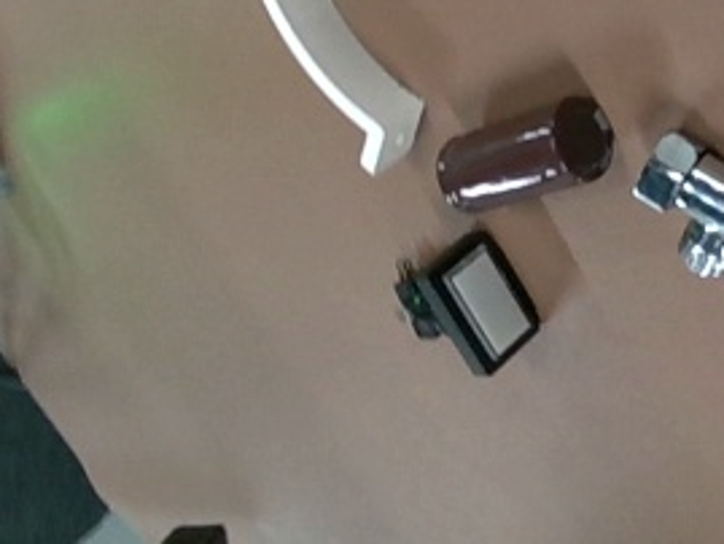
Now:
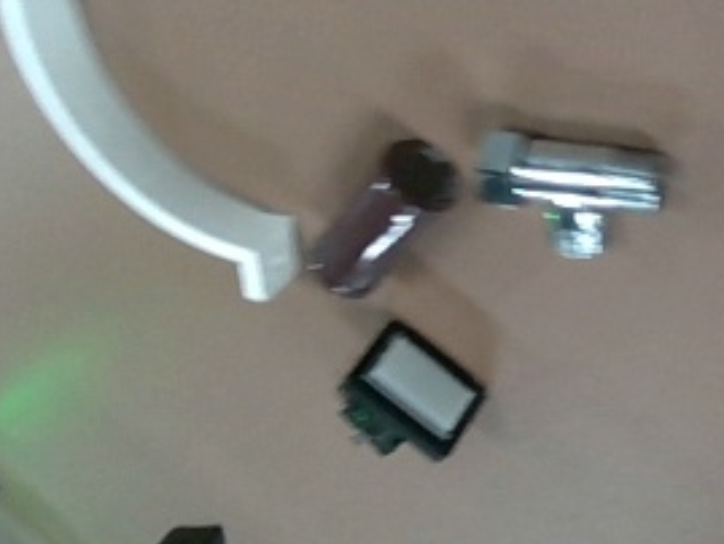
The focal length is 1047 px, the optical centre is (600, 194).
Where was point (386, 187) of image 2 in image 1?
[544, 134]
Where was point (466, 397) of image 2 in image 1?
[524, 327]
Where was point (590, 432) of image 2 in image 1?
[622, 397]
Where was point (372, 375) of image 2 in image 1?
[448, 279]
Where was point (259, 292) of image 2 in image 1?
[372, 163]
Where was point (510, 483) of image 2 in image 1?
[522, 401]
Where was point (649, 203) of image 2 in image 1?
out of view
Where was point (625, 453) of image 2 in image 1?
[645, 427]
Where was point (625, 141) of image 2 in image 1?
out of view
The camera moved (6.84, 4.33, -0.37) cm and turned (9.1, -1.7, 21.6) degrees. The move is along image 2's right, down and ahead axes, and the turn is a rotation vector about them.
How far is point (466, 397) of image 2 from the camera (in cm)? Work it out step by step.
Same point in image 1: (524, 327)
Lens distortion: small
Without the rotation = (524, 327) rotated by (-9.1, 1.7, -21.6) degrees = (640, 510)
Parallax in x = 640 − 466 = 174 px
Pixels from centre = 640 − 600 = 40 px
Depth = (focal length × move right − pixels from centre × move ahead) ÷ parallax = (1047 × 6.84 − 40 × (-0.37)) ÷ 174 = (7161.48 − (-14.8)) ÷ 174 = 7176.28 ÷ 174 = 41.2 cm
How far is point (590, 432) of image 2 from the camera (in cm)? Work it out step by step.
Same point in image 1: (622, 397)
Lens distortion: small
Without the rotation = (622, 397) rotated by (-9.1, 1.7, -21.6) degrees = (763, 543)
Parallax in x = 763 − 590 = 173 px
Pixels from centre = 763 − 600 = 163 px
Depth = (focal length × move right − pixels from centre × move ahead) ÷ parallax = (1047 × 6.84 − 163 × (-0.37)) ÷ 173 = (7161.48 − (-60.31)) ÷ 173 = 7221.79 ÷ 173 = 41.7 cm
